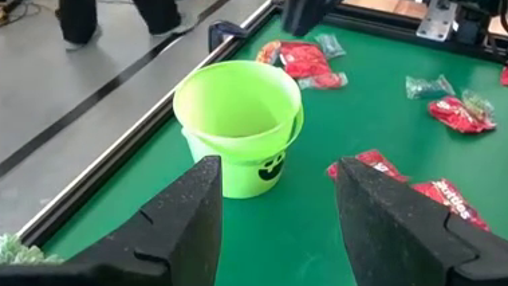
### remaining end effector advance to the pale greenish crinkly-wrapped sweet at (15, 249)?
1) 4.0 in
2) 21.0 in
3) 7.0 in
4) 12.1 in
3

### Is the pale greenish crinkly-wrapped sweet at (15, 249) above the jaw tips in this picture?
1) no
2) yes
1

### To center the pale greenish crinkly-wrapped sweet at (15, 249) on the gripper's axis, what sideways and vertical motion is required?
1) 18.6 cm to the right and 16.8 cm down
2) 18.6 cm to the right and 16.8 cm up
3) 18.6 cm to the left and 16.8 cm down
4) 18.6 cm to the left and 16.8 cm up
3

